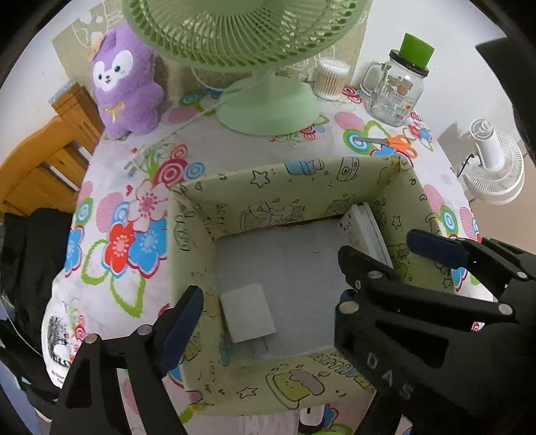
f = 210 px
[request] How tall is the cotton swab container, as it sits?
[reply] 7.3 centimetres
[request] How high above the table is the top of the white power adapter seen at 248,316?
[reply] 3.4 centimetres
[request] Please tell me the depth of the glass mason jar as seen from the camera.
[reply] 21.8 centimetres
